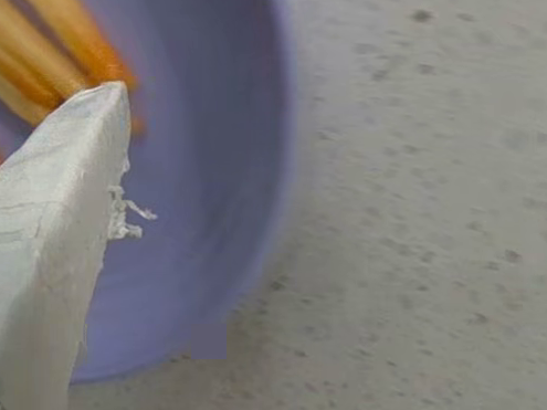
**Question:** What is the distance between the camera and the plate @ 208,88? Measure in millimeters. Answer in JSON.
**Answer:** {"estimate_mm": 189}

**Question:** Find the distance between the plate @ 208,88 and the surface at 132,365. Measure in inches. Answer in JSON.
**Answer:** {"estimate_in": 3.3}

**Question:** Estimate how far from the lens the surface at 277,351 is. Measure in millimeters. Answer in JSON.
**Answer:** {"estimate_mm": 230}

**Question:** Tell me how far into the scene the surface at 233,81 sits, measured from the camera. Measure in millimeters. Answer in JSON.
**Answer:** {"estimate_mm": 181}

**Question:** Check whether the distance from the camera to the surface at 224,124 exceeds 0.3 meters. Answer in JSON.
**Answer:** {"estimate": false}

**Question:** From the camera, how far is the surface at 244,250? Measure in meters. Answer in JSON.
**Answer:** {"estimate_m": 0.186}

